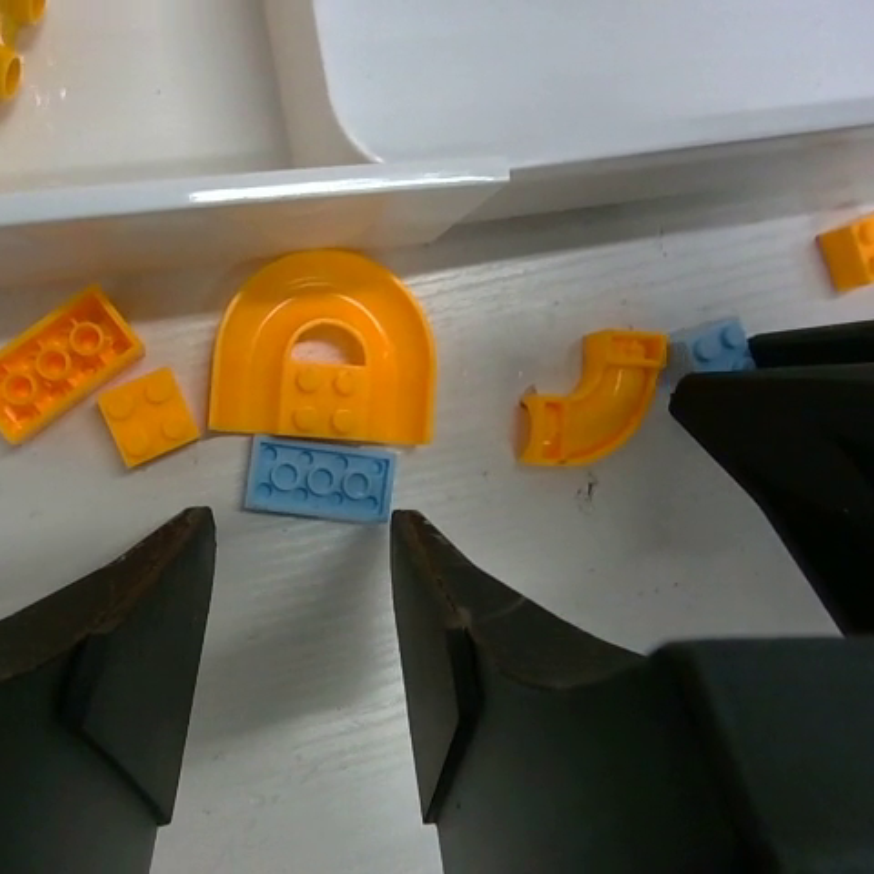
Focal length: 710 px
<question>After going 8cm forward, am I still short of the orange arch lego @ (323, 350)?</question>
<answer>no</answer>
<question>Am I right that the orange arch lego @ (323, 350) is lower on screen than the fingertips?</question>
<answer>no</answer>
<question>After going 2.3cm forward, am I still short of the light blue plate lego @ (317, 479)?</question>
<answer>no</answer>
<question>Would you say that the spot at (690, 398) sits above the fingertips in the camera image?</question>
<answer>yes</answer>
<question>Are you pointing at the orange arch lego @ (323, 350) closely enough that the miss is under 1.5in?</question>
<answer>yes</answer>
